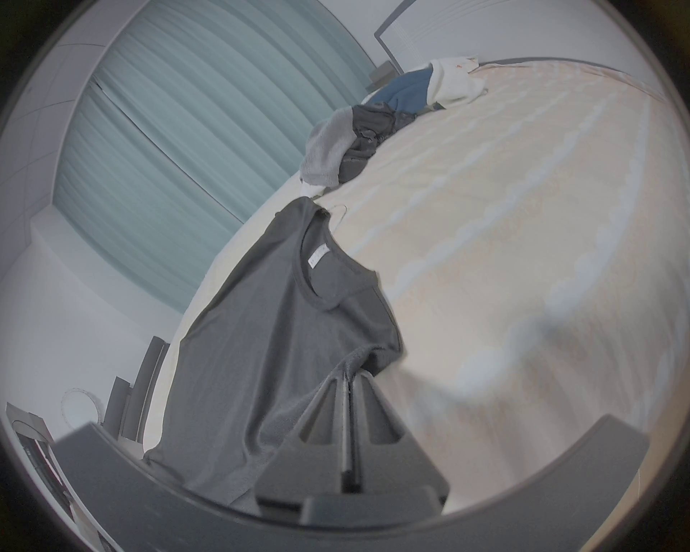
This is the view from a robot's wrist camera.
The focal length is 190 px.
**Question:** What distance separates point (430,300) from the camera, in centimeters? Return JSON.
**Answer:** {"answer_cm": 11.0}

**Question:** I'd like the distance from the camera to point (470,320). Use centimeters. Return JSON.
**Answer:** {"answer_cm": 8.8}

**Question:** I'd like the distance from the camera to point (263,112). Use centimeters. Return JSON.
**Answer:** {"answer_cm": 103.9}

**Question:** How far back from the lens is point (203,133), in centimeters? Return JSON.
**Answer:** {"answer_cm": 100.0}

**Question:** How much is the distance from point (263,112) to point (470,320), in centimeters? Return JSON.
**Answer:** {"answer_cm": 169.6}

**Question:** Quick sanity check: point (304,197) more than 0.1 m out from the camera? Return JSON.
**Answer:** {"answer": true}

